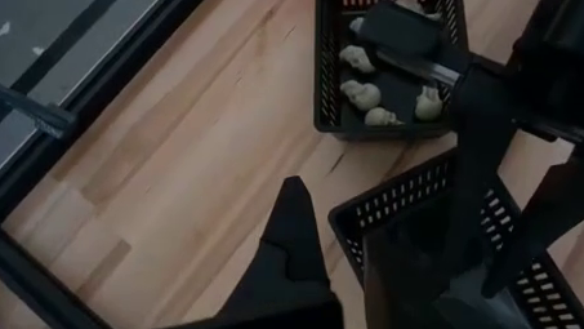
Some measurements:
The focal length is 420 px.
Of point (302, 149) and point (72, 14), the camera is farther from point (72, 14).
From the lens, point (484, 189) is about 17.4 cm away.
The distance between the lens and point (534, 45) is 15.0 cm.
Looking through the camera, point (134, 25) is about 40.8 cm away.
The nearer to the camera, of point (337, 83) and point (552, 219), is point (552, 219).
